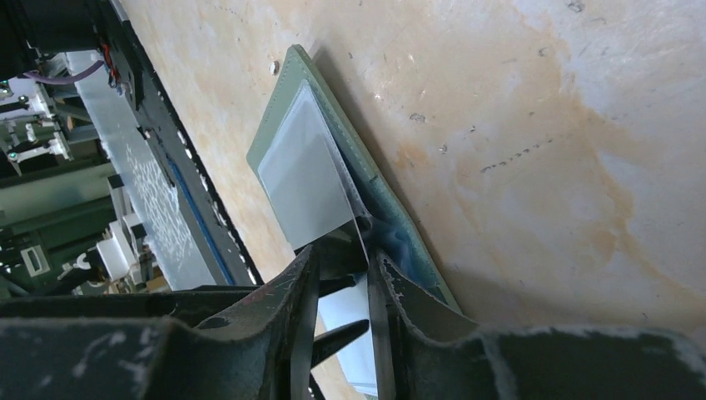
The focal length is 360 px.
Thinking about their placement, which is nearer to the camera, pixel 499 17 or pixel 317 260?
pixel 499 17

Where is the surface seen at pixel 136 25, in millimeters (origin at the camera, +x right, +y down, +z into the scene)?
(-189, -155, 311)

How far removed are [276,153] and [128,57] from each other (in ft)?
0.889

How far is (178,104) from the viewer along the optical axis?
29.7 centimetres

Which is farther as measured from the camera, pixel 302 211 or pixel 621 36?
pixel 302 211

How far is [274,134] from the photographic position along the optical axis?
0.544 feet

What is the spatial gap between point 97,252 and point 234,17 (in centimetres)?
101.0

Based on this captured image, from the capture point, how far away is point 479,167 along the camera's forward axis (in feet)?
0.332

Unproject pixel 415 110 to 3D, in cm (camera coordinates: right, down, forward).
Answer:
(1.9, -2.8, 11.1)

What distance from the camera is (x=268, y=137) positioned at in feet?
0.563

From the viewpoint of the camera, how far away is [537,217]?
0.093m

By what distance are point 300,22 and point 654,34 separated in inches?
4.46

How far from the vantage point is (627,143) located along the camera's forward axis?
7.3 centimetres

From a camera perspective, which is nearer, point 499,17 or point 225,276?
point 499,17

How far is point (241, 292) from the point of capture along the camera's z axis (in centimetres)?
13.5

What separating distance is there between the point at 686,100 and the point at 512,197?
1.60 inches

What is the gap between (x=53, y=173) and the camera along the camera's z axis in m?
5.543
